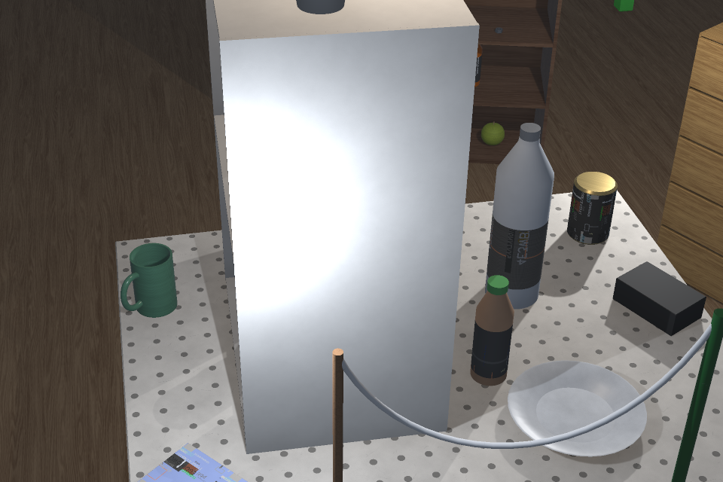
The difference in camera distance, the surface at <163, 158> minus the plate at <575, 406>, is 1.94 metres.
Looking at the surface at <341, 419> and the can at <592, 208>, what sits nearer the lens is the surface at <341, 419>.
Along the camera's viewing axis, the surface at <130, 131> is 3.70 metres out.
The camera's distance to the box at <659, 298> comes out to 1.76 metres.
